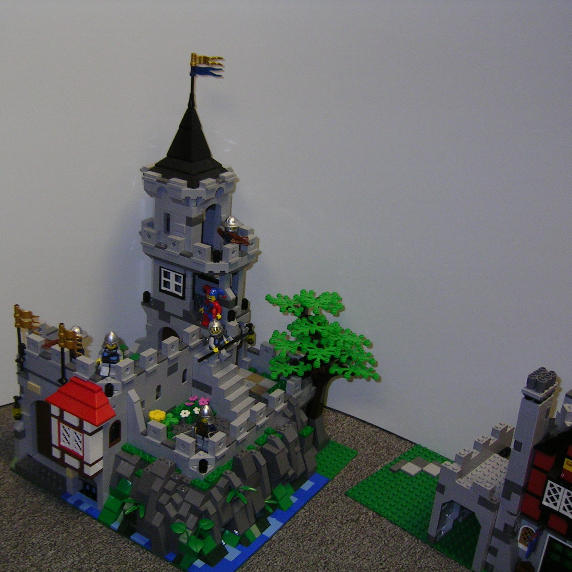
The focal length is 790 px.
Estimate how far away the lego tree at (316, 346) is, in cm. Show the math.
Opposite edges: (266, 296), (325, 396)
Physical size ≈ 12.1 cm
Apparent size = √((325 − 266)² + (396 − 296)²) = 116 px
Distance from the camera = focal length × physical size / apparent size = 790 × 12.1 / 116 = 82.4 cm
